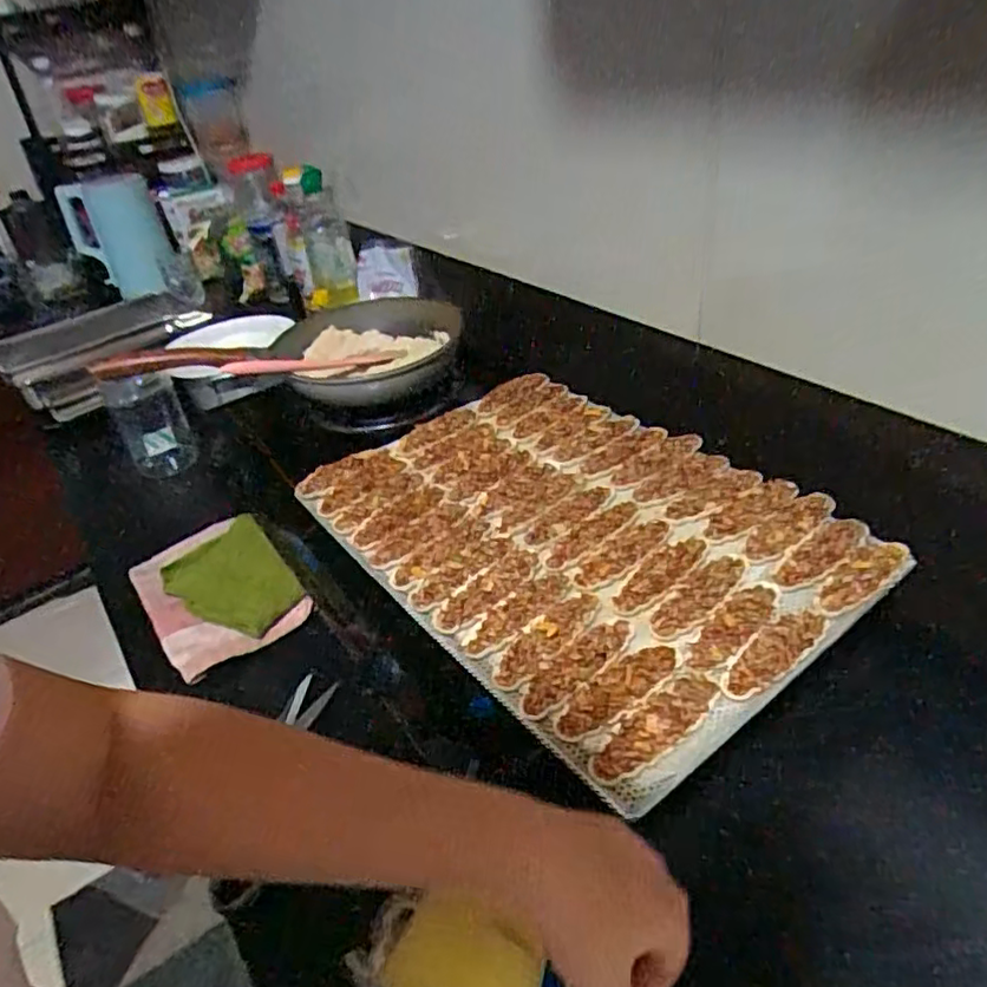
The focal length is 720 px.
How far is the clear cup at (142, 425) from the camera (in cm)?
109.3
